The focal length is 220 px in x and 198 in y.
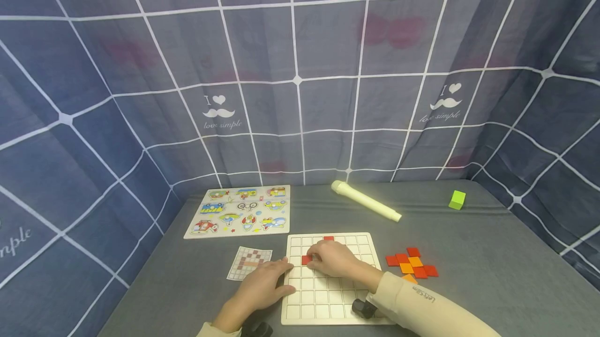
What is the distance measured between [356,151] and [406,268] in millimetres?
377

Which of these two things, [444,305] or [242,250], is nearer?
[444,305]

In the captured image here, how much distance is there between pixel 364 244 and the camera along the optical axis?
555mm

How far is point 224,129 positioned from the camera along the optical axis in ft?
2.126

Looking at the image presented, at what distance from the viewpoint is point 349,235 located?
57.8 centimetres

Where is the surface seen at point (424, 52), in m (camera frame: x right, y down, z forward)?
(0.285, -0.301, 0.505)

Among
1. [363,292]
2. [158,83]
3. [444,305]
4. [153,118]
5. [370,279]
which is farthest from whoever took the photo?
[153,118]

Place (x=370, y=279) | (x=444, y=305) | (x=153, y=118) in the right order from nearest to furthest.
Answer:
(x=444, y=305)
(x=370, y=279)
(x=153, y=118)

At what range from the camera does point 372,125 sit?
0.626 m

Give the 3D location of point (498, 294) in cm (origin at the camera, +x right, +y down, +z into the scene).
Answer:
(39.8, 28.6, 44.0)

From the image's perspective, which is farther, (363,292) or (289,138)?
(289,138)

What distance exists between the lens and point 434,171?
733 mm

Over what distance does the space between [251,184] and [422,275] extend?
0.583 m

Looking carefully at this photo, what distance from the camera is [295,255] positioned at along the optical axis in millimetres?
542

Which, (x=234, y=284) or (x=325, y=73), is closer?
(x=234, y=284)

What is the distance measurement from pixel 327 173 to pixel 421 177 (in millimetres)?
326

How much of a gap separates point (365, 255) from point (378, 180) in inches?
12.56

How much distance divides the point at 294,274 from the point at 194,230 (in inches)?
13.00

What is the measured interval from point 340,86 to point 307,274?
0.520 meters

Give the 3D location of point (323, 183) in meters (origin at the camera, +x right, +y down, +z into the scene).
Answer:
(0.074, 0.062, 0.785)

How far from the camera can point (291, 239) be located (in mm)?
585

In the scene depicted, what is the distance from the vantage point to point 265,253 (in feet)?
1.808

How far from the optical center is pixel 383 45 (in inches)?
19.89
